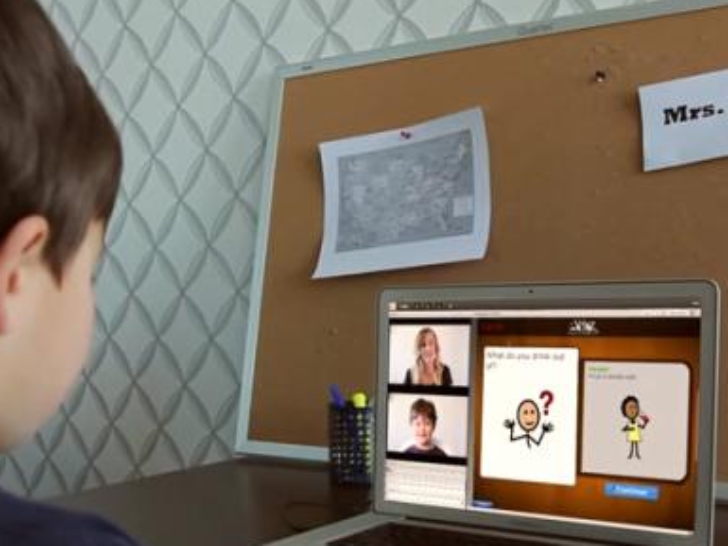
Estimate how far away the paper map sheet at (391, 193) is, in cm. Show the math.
Opposite edges: (322, 192), (490, 192)
Actual size ≈ 21.6 cm
Size in the image = 490 − 322 = 168 px
Focal length ≈ 1000 px
Depth = focal length × actual size / size in the image = 1000 × 21.6 / 168 = 128.6 cm
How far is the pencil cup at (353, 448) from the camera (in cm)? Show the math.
Opposite edges: (347, 401), (347, 484)
Actual size ≈ 9.8 cm
Size in the image = 484 − 401 = 83 px
Depth = focal length × actual size / size in the image = 1000 × 9.8 / 83 = 118.1 cm
